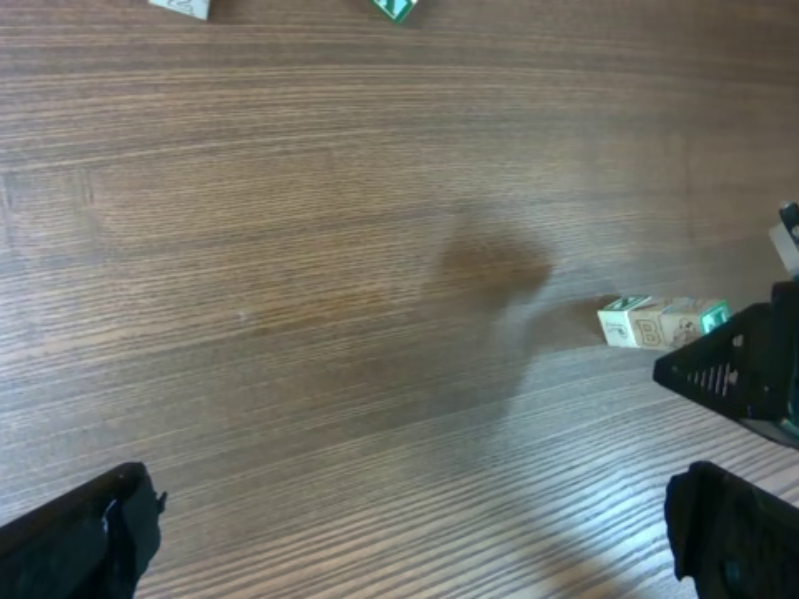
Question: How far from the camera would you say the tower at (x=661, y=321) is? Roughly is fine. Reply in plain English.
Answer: I'd estimate 366 mm.

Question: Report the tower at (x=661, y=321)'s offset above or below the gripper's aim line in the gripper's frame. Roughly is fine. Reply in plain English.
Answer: Shift 102 mm down.

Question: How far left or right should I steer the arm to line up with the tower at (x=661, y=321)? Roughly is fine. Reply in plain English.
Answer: Should be 164 mm to the right.

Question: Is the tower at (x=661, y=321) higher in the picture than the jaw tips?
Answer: Yes.

